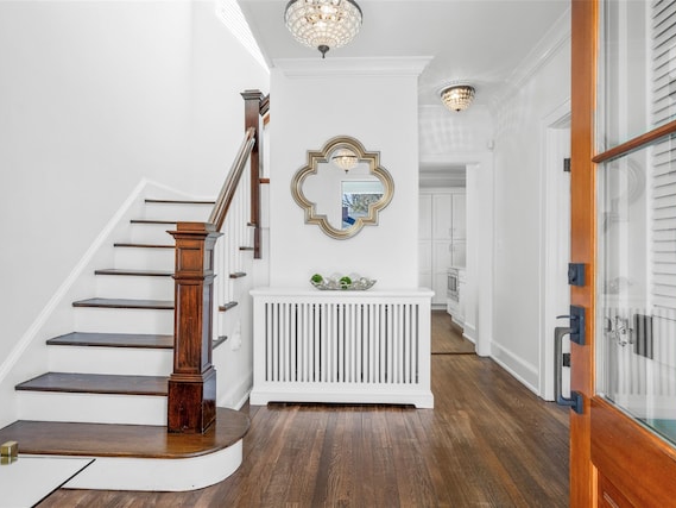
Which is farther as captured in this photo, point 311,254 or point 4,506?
point 311,254

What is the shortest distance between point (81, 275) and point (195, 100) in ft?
8.14

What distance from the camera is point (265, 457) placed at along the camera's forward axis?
2.17 meters

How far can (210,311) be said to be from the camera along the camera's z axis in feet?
7.12

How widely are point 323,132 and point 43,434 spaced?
2.55 meters

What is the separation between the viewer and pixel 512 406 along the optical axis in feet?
9.43

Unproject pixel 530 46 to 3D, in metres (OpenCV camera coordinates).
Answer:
(1.37, -1.47, 2.93)

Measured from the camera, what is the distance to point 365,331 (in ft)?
9.67

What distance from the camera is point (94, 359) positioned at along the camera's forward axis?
2.29 meters

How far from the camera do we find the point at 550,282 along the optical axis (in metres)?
2.99

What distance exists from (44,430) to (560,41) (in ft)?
12.0

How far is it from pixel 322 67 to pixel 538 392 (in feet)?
9.69

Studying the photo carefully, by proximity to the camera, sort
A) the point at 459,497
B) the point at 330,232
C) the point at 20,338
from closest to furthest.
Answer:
the point at 459,497 < the point at 20,338 < the point at 330,232

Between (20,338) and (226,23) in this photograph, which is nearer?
(20,338)

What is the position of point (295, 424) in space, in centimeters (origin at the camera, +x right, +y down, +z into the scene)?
(-27, 107, 262)

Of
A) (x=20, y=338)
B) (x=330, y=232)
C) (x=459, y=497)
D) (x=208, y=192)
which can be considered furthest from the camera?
(x=208, y=192)

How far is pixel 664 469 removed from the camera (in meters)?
0.67

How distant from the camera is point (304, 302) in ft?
9.77

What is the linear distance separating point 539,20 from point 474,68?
2.36 ft

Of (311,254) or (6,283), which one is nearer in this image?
(6,283)

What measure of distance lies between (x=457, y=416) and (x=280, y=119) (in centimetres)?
253

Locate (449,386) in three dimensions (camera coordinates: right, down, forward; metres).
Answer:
(0.90, 1.06, 3.33)

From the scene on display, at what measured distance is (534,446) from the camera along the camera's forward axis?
2.27 metres
